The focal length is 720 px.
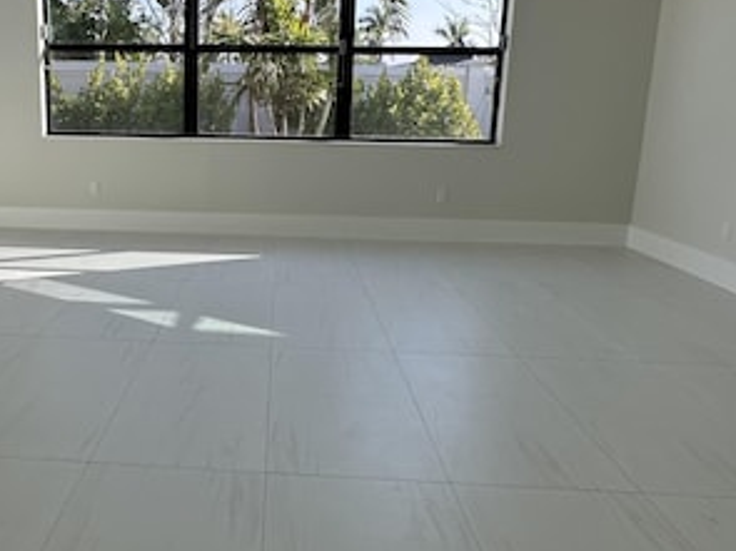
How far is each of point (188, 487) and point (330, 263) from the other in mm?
3005

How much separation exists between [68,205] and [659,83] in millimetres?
4612

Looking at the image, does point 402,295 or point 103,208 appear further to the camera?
point 103,208

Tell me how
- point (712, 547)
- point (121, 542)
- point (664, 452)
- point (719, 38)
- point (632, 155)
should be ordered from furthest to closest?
point (632, 155) > point (719, 38) > point (664, 452) > point (712, 547) > point (121, 542)

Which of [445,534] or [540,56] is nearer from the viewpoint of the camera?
[445,534]

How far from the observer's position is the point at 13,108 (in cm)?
531

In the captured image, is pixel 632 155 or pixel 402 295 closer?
pixel 402 295

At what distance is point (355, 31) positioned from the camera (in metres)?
5.58

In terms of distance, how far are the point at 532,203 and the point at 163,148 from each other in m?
2.95

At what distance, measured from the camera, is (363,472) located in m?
2.25

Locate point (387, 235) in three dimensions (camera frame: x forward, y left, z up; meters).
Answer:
(5.90, -0.11, 0.33)

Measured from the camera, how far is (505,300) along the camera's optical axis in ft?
14.2

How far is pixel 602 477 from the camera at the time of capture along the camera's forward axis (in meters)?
2.39

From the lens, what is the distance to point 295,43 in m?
5.56

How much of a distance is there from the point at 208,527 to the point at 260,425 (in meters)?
0.61

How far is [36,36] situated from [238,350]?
11.9 feet

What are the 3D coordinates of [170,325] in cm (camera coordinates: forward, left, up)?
(338, 97, -24)

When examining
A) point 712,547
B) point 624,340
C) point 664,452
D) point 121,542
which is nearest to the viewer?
point 121,542

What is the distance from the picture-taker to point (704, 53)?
5.19 meters

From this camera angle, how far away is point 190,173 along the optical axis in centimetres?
563

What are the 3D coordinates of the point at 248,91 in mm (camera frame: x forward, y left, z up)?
(5624, 983, 1489)

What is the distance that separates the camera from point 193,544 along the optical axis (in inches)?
70.7

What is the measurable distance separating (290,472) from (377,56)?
4.15 metres
